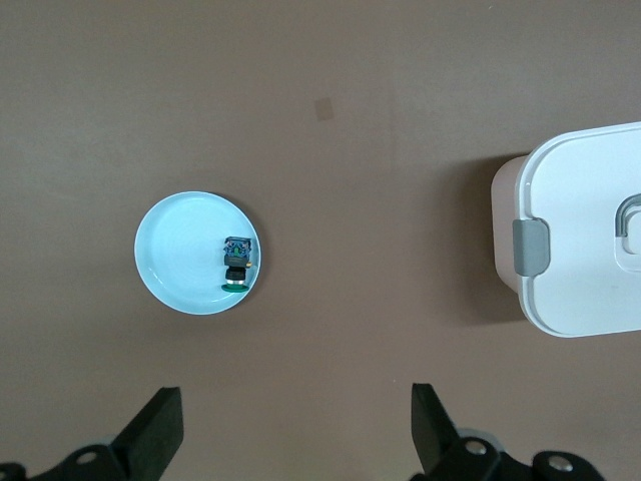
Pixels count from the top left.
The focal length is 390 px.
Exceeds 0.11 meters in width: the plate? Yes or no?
Yes.
